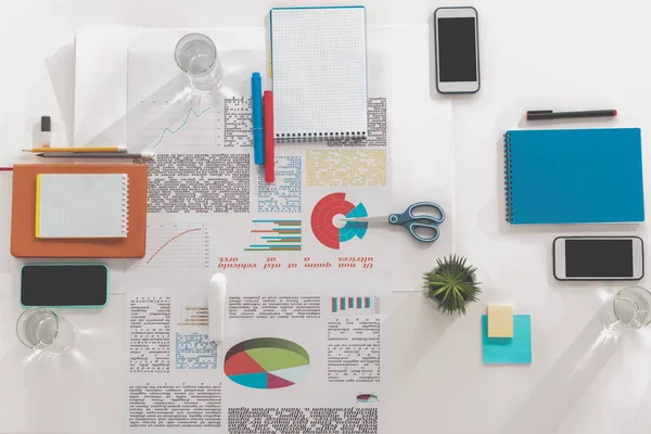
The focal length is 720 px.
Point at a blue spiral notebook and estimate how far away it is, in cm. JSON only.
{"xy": [574, 176], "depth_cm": 113.8}
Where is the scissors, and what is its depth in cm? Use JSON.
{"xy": [415, 220], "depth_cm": 114.2}
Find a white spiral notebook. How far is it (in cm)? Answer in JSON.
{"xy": [319, 73], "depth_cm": 114.5}
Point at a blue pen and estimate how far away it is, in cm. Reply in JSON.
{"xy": [257, 117], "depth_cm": 113.6}
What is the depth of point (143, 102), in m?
1.16
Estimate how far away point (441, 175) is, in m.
1.15
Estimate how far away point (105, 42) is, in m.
1.15
